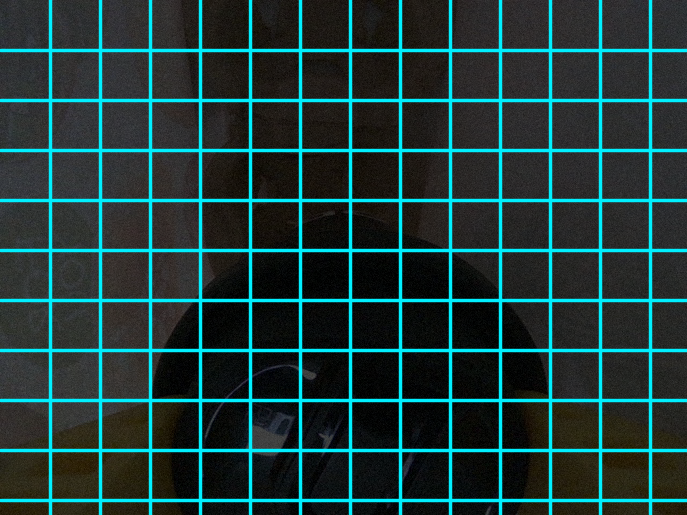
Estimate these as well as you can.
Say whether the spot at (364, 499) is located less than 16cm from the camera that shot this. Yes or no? yes
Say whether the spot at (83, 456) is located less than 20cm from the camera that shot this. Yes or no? yes
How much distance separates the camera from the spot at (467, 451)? 7.5cm
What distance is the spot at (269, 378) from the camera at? 7.4cm
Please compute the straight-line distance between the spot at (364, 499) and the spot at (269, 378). 3.0cm
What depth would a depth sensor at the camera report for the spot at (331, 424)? 7.5cm
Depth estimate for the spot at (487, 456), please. 7.5cm
